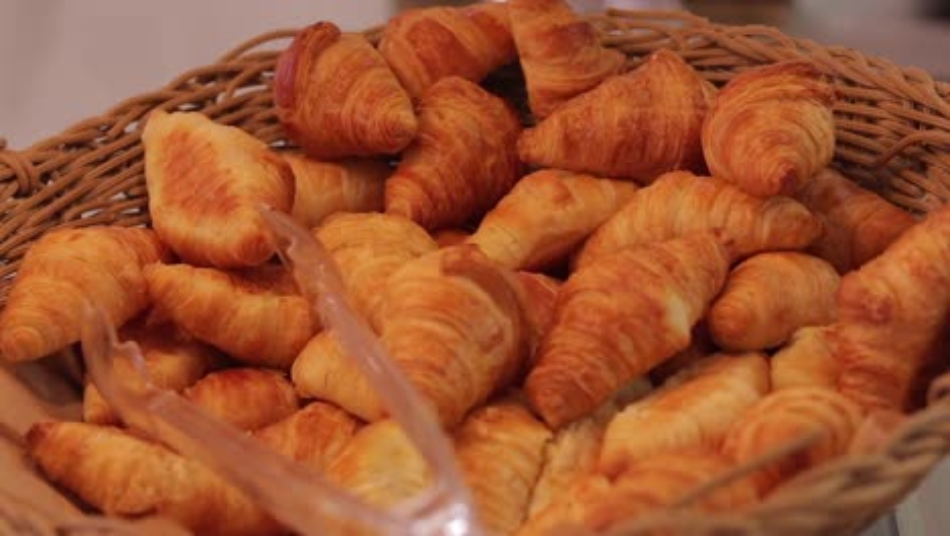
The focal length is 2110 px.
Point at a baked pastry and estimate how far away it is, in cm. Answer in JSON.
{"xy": [622, 321], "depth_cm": 71.8}
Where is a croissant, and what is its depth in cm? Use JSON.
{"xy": [705, 214], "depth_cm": 77.4}
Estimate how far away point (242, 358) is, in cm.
79.3
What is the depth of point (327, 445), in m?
0.733
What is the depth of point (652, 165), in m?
0.823
